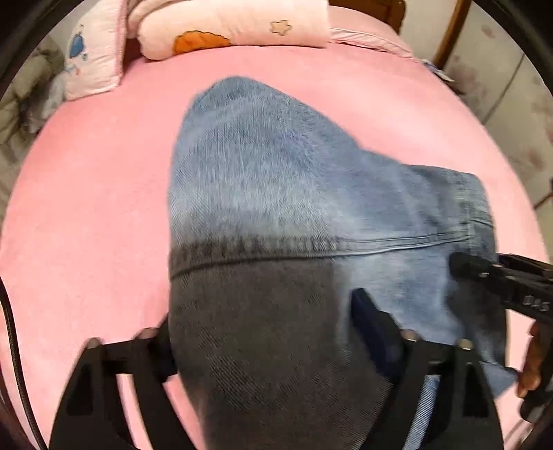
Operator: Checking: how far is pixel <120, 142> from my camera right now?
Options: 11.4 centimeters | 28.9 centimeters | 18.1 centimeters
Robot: 28.9 centimeters
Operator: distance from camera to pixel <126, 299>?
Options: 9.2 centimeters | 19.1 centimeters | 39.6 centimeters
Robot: 19.1 centimeters
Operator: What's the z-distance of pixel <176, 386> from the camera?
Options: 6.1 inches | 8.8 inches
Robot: 6.1 inches
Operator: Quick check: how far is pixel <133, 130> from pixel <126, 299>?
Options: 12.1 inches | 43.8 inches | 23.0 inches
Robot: 12.1 inches
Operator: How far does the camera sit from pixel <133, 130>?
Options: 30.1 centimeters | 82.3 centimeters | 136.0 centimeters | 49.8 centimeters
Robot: 30.1 centimeters
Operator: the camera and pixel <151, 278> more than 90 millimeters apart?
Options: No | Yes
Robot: Yes
